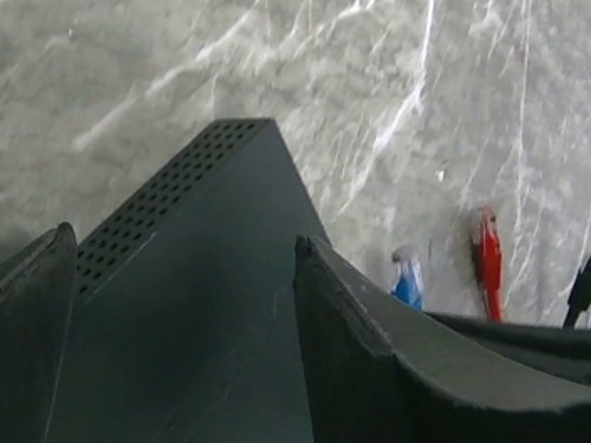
Q: Estimate the distance between the camera and the surface at (x=400, y=148).
A: I'd say 29.5 centimetres.
Q: Estimate how far from the lens the surface at (x=106, y=133) is.
A: It's about 17.9 centimetres away.
Q: Could you estimate how much farther the surface at (x=452, y=200) is from the camera than the surface at (x=348, y=408)?
A: Something like 23.3 centimetres.
Q: What is the depth separation between the surface at (x=465, y=356) and the surface at (x=323, y=136), the farther of the two?
A: The surface at (x=323, y=136) is farther by 16.7 centimetres.
Q: Estimate the camera's range to the surface at (x=291, y=19).
A: It's about 23.5 centimetres away.
Q: What is the true 3D distance from the surface at (x=452, y=200) to the surface at (x=291, y=19)?
A: That's roughly 14.0 centimetres.
Q: If you stretched a string from the surface at (x=400, y=148) straight to the surface at (x=348, y=408), how long would it be?
A: I get 20.7 centimetres.
Q: I want to know how far the surface at (x=106, y=133) is from the surface at (x=323, y=136).
A: About 9.7 centimetres apart.
